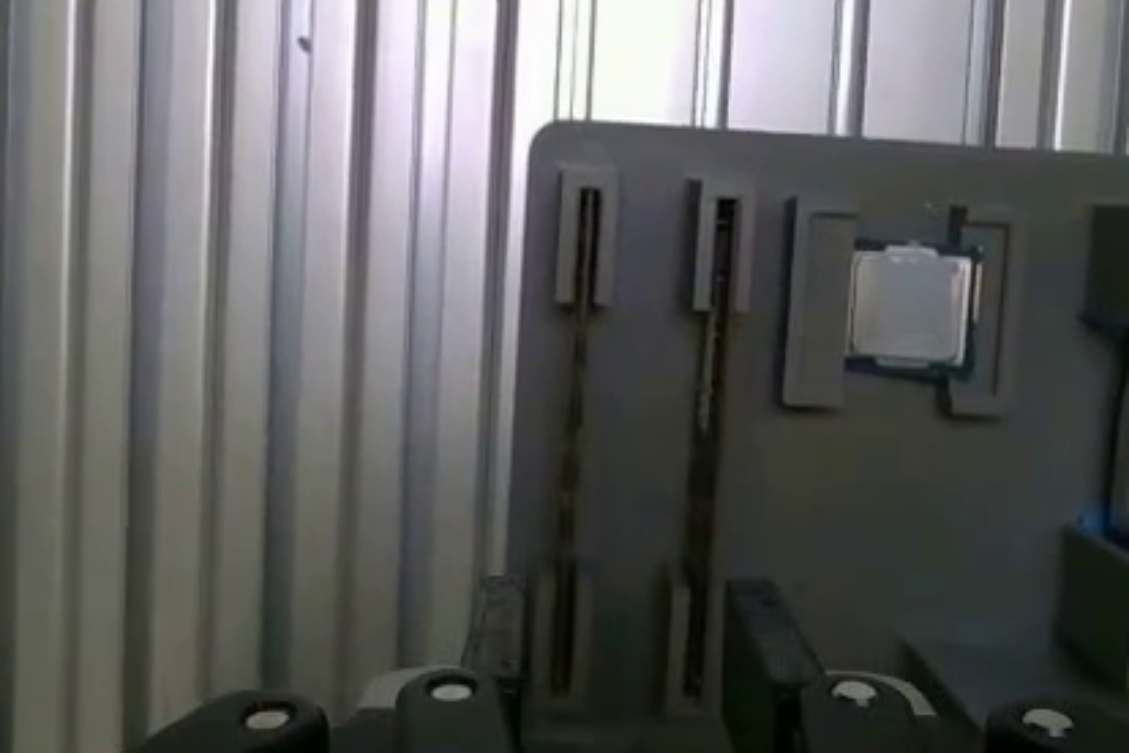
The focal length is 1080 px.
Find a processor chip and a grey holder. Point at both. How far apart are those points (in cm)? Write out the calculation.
Processor chip: pixel (895, 309), depth ~ 29.7 cm
Grey holder: pixel (879, 536), depth ~ 30.8 cm
Gap across the image ~ 6.5 cm
Depth gap = 30.8 - 29.7 = 1.1 cm
Distance = sqrt(gap across the image**2 + depth gap**2) = sqrt(6.5**2 + 1.1**2) = 6.6 cm
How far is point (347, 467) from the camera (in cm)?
31.2
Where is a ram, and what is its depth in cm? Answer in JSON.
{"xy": [710, 402], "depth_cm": 30.3}
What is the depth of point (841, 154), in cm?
30.1
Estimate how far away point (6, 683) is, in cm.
31.4
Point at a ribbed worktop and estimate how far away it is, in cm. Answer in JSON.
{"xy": [170, 293], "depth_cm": 30.8}
